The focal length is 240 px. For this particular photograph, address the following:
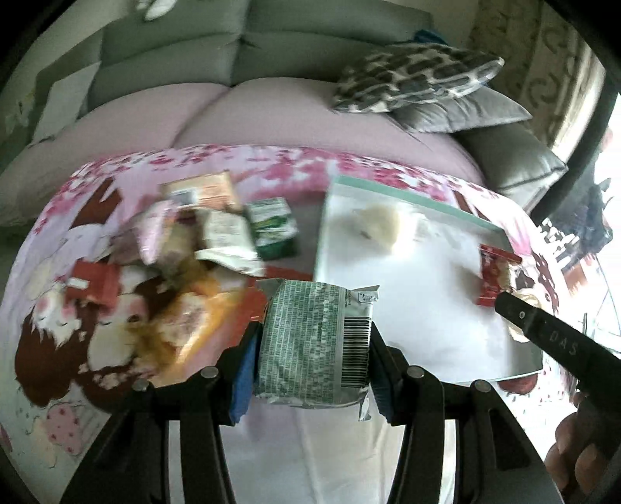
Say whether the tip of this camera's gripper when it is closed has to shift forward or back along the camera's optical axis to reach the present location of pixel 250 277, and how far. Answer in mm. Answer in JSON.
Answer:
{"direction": "forward", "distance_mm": 90}

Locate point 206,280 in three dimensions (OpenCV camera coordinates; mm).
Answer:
(-80, 10, 173)

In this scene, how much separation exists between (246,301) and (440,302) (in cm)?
20.0

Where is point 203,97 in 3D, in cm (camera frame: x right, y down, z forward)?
(-33.3, -53.2, 55.4)

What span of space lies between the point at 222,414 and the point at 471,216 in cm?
37.0

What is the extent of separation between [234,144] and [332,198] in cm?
21.8

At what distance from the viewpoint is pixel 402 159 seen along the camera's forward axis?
1.297 feet

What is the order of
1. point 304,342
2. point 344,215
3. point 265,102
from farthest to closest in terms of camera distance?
point 265,102, point 344,215, point 304,342

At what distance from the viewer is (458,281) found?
250mm

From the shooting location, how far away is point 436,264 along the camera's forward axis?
260 millimetres

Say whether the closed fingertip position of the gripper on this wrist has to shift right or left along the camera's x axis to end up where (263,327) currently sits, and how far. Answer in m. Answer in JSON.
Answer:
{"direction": "left", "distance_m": 0.021}

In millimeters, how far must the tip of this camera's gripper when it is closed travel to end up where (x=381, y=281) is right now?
129

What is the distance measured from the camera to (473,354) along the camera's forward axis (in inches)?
7.84

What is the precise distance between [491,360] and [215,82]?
108.8 centimetres

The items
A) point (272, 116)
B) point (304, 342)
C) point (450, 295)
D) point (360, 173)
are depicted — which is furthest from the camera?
point (272, 116)

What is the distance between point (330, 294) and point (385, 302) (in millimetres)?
130

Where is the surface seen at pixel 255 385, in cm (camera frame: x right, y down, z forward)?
(-2.4, 5.2, 9.3)

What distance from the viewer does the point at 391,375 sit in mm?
78

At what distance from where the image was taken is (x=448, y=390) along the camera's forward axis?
70 millimetres

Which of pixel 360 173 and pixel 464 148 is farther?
pixel 464 148

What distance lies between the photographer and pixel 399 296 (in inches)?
8.97

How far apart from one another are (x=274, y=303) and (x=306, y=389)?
1.71 inches

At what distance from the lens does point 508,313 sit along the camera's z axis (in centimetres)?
13.1

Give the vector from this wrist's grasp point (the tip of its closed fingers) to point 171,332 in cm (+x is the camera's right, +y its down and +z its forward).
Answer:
(-9.4, 1.0, 0.9)

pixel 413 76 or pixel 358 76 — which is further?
pixel 358 76

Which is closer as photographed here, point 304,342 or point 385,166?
point 304,342

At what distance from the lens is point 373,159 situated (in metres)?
0.371
